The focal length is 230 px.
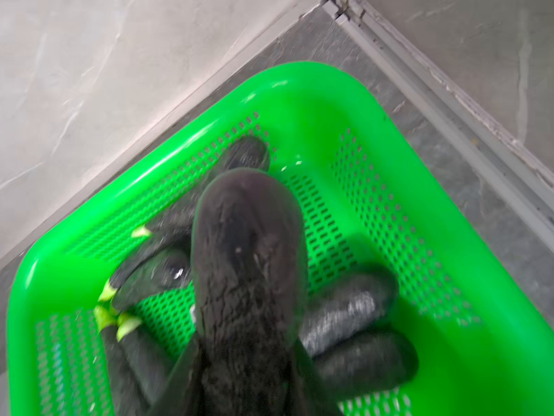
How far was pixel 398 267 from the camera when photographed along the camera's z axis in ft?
0.625

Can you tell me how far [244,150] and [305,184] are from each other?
0.268ft

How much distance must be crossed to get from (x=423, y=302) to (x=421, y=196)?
0.078m

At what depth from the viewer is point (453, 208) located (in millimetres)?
136

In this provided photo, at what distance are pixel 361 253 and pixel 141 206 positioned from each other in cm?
21.1

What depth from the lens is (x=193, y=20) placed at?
0.258 metres

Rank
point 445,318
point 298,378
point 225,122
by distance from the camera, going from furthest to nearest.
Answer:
point 225,122, point 445,318, point 298,378

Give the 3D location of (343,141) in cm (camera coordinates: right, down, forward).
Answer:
(4.9, -4.7, 18.4)

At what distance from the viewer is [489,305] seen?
0.127 m

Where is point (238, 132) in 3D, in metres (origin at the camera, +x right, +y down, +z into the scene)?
(-0.035, -0.061, 0.197)

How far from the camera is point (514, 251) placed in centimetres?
20.9

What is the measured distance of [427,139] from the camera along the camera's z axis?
0.784 feet

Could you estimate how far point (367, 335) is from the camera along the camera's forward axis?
0.609 feet

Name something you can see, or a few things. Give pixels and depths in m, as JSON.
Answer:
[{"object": "green basket", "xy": [303, 78], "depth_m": 0.171}]

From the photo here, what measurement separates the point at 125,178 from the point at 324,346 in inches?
8.42

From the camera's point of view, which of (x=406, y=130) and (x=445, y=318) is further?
(x=406, y=130)

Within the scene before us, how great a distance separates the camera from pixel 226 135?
0.195 m

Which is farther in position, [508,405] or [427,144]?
[427,144]
